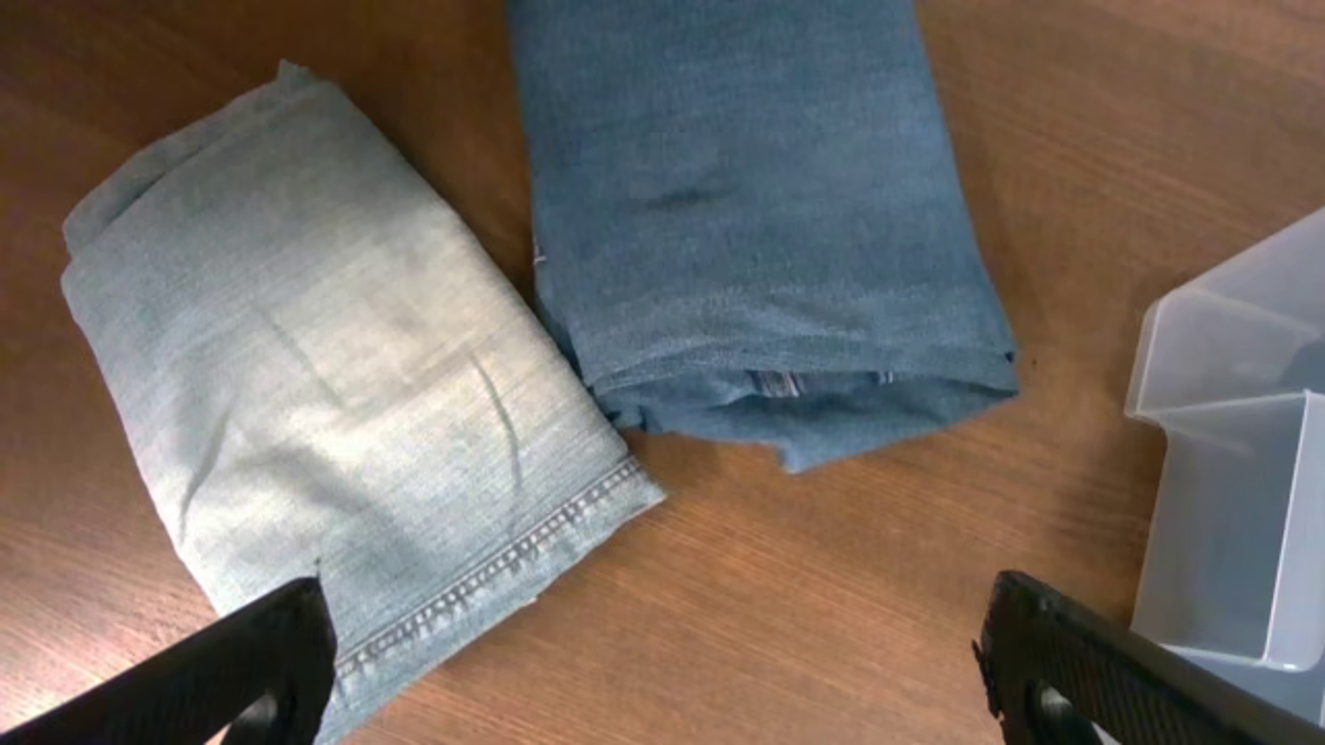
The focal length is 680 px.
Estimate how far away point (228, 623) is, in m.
0.077
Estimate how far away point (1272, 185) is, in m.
0.340
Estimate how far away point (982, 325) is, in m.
0.274
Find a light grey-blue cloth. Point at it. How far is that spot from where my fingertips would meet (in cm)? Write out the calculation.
Where the fingertips would meet: at (657, 612), depth ≈ 9.5 cm
Light grey-blue cloth: at (379, 448), depth ≈ 26.6 cm
Ahead = object depth − fingertip depth = 26.6 − 9.5 = 17.1 cm
Right of the fingertips ≈ -11.2 cm
Down from the fingertips ≈ -0.5 cm
Straight-line distance = √(ahead² + right² + down²) = √(17.1² + (-11.2)² + (-0.5)²) = 20.4 cm
